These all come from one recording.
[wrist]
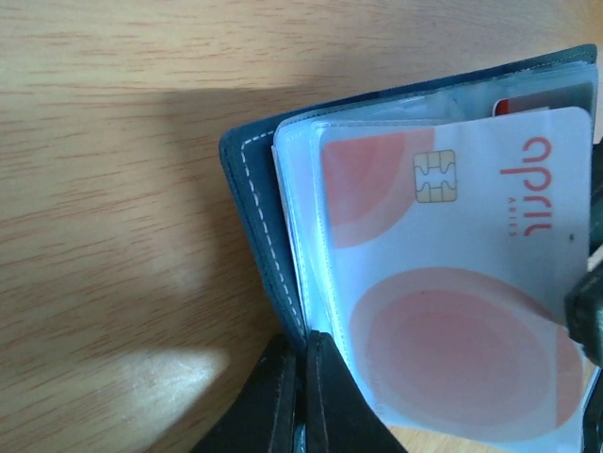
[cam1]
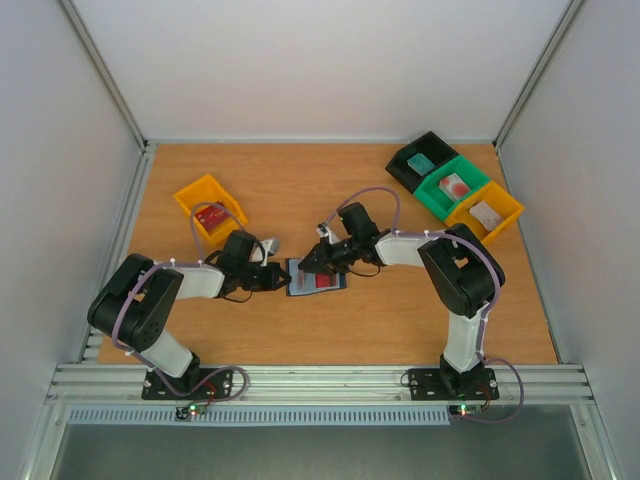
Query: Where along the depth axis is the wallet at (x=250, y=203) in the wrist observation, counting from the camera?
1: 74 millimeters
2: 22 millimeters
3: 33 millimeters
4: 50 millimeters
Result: 1
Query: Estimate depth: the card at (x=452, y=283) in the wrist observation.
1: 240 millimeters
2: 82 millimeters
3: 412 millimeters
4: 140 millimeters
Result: 2
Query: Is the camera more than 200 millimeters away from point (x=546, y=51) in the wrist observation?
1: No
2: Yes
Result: 2
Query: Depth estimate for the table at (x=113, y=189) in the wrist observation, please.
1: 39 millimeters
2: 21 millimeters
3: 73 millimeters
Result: 3
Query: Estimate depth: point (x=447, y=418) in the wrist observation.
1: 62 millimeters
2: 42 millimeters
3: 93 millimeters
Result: 3
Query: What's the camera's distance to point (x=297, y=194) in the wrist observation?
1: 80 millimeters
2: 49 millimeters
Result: 1
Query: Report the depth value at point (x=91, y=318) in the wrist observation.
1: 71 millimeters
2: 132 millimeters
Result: 1
